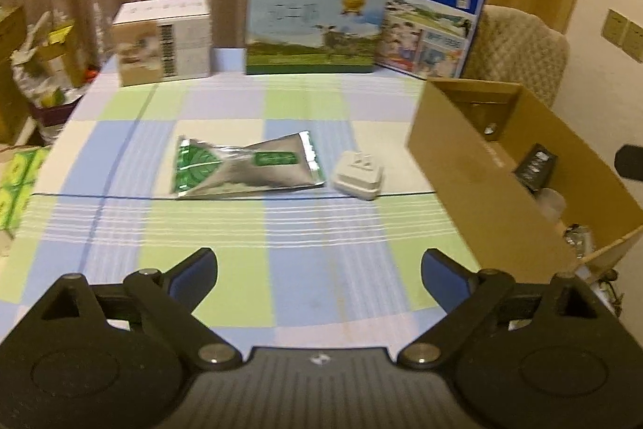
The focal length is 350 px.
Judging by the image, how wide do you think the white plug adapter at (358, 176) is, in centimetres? 6.6
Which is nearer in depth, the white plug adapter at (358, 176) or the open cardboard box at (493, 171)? open cardboard box
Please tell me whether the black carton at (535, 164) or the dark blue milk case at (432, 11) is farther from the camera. dark blue milk case
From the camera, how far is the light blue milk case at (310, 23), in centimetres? 62.5
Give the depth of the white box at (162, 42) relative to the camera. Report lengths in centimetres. 55.5
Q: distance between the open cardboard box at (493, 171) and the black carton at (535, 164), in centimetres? 14.3
